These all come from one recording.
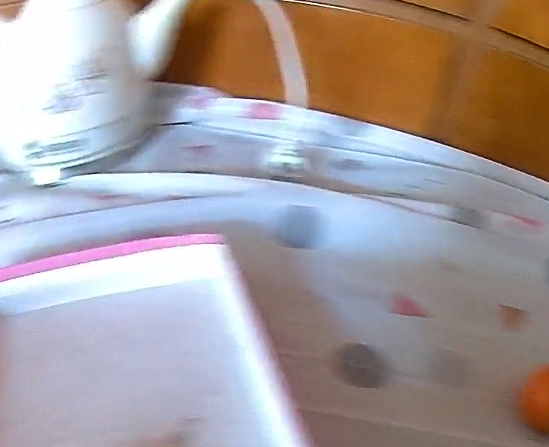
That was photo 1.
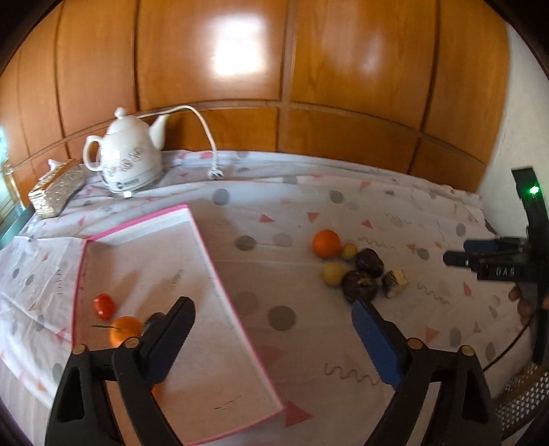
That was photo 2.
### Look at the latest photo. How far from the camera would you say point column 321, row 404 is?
About 0.143 metres.

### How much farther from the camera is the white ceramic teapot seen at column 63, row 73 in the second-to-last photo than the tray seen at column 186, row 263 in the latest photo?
0.088 metres.

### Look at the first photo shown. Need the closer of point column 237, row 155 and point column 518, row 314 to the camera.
Point column 518, row 314.

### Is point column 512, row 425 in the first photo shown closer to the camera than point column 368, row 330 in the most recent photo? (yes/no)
No.

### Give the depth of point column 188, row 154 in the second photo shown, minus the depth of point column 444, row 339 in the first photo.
0.203 metres.

